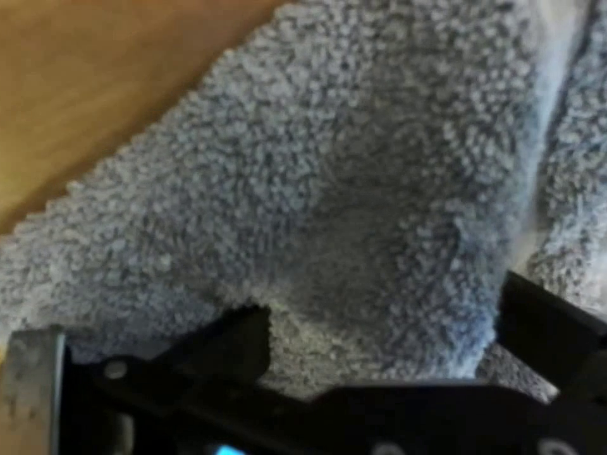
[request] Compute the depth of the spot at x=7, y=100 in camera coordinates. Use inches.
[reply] 3.7
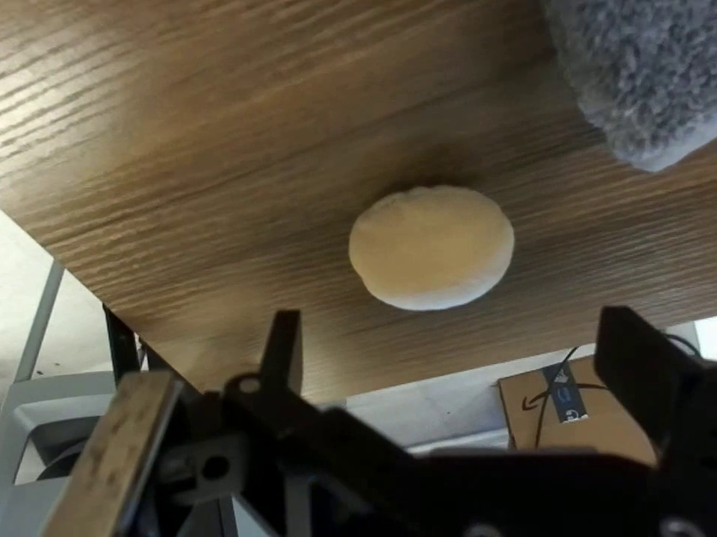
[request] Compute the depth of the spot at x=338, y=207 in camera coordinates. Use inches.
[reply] 7.8
